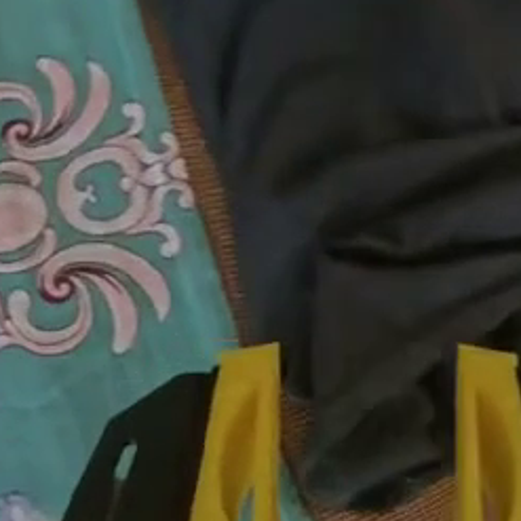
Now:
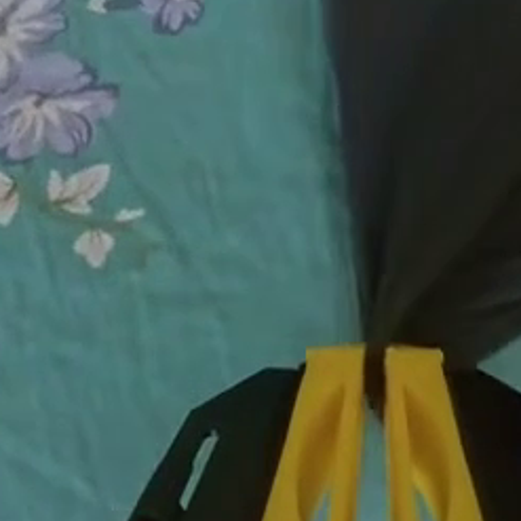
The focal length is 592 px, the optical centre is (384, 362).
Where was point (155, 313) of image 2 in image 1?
out of view
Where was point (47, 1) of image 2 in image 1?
out of view
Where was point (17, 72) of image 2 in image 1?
out of view
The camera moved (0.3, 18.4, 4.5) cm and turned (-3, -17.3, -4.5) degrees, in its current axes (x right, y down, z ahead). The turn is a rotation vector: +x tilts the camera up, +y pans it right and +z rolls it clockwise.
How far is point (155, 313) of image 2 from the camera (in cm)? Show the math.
In image 1: out of view, so can't triangulate
Depth by eye ≈ 18.9 cm
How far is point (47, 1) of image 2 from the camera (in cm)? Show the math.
In image 1: out of view, so can't triangulate
Depth by eye ≈ 17.8 cm
